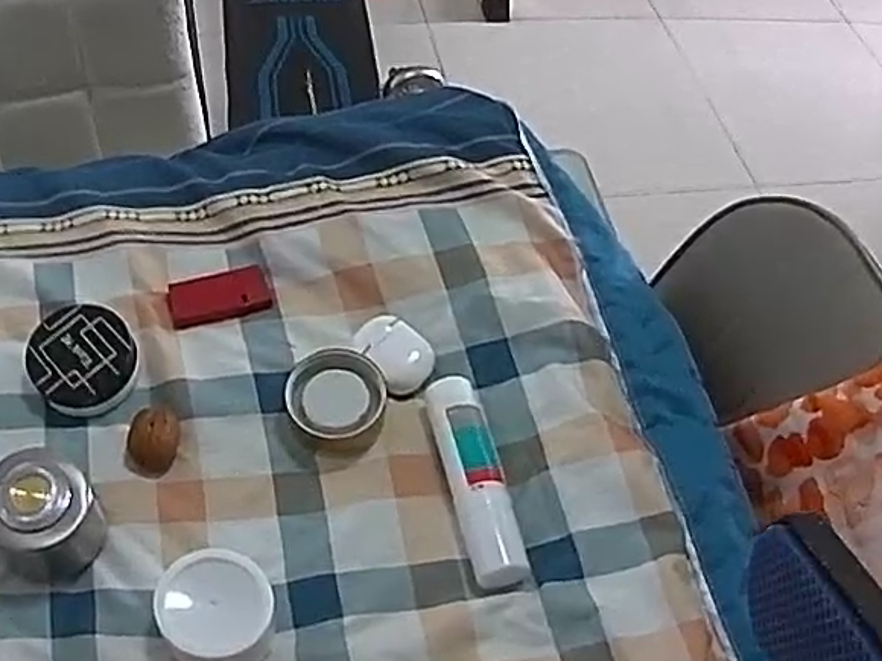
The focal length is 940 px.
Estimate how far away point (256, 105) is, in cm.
177.8
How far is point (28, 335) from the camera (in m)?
0.653
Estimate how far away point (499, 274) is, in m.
0.670
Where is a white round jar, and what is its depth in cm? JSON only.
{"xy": [215, 610], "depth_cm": 50.3}
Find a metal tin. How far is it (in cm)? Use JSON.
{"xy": [43, 514], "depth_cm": 52.1}
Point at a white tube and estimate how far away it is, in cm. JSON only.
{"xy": [476, 476], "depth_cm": 57.6}
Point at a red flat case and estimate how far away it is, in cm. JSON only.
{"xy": [218, 298], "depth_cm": 67.4}
